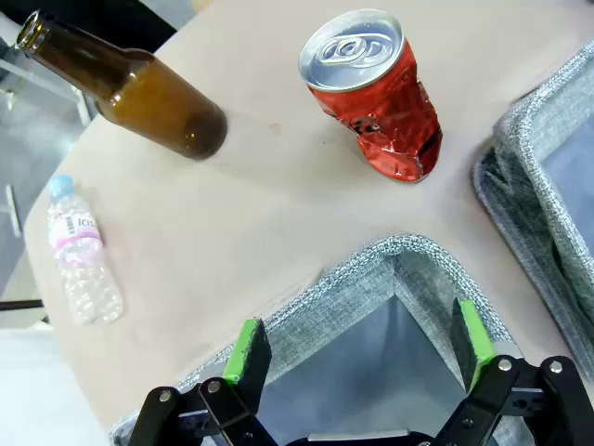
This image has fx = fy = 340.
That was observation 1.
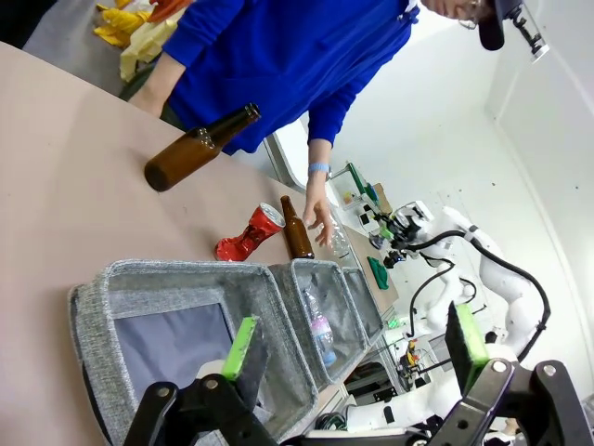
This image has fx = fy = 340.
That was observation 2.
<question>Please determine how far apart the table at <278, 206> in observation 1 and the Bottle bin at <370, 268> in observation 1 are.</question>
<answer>About 0.117 m.</answer>
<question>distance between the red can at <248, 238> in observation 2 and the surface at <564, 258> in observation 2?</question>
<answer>About 3.529 m.</answer>
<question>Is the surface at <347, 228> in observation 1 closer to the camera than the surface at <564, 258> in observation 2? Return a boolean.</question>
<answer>True</answer>
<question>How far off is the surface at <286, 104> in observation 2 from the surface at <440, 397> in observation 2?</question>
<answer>About 0.885 m.</answer>
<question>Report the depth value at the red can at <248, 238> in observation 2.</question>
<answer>About 0.517 m.</answer>
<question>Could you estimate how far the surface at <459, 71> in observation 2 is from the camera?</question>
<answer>About 2.619 m.</answer>
